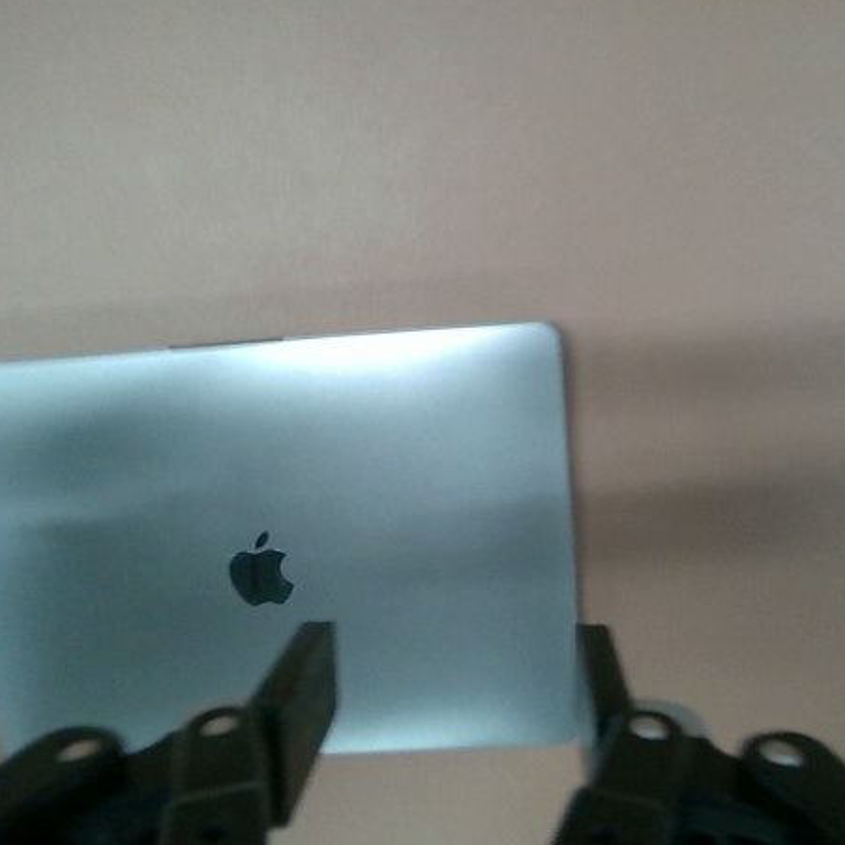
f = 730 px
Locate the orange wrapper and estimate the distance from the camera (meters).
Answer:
I don't see any orange wrapper in this image.
